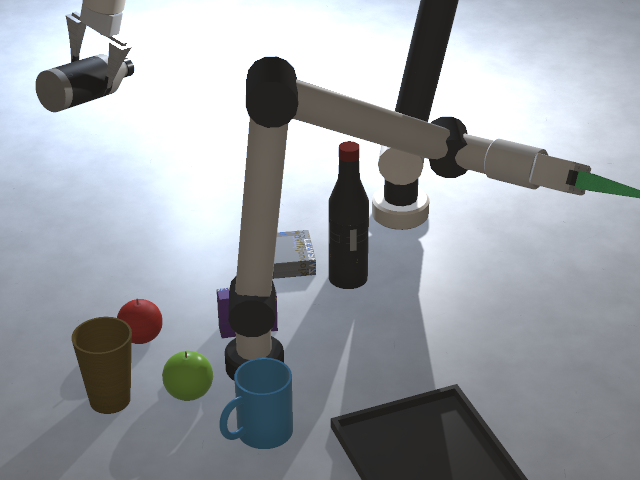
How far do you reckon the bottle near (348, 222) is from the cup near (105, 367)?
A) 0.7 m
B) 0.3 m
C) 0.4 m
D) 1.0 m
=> C
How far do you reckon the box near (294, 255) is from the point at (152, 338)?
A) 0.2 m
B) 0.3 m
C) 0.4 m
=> B
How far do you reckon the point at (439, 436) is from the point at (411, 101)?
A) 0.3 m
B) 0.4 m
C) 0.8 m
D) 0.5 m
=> D
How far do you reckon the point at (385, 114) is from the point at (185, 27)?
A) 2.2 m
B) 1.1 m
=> B
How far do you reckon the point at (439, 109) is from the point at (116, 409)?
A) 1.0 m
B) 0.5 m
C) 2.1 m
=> A
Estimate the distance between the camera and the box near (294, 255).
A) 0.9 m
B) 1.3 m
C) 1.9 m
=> C
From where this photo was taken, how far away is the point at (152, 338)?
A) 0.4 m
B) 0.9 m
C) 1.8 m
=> C
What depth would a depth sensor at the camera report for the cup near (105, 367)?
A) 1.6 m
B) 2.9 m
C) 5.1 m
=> A
